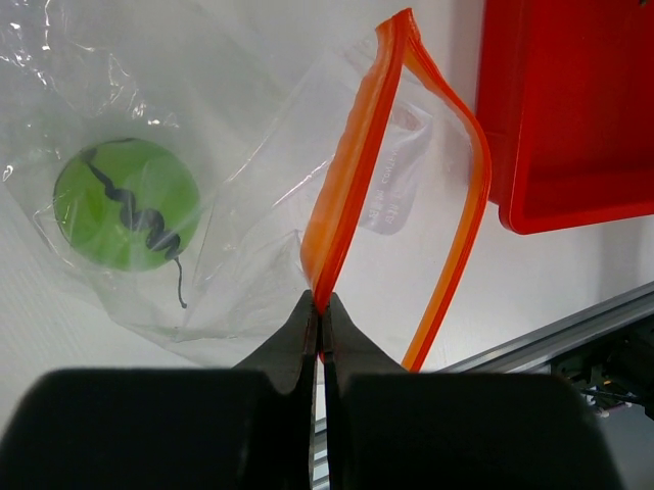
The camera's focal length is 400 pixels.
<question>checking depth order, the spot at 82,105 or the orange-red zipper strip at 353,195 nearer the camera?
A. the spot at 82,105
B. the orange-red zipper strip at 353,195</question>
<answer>B. the orange-red zipper strip at 353,195</answer>
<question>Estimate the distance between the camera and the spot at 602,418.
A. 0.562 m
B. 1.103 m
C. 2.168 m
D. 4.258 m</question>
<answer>A. 0.562 m</answer>
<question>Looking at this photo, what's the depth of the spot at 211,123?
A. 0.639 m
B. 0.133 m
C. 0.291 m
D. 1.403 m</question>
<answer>C. 0.291 m</answer>
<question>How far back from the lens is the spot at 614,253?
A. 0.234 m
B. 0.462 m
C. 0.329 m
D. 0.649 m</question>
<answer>B. 0.462 m</answer>
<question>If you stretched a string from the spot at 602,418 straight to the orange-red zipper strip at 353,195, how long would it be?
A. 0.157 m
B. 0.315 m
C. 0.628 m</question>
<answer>C. 0.628 m</answer>
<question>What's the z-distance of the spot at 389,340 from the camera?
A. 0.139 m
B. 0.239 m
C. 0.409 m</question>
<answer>C. 0.409 m</answer>
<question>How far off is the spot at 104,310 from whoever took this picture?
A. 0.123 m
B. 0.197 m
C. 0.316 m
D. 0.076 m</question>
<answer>C. 0.316 m</answer>
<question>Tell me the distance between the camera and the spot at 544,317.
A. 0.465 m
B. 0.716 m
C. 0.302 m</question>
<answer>A. 0.465 m</answer>
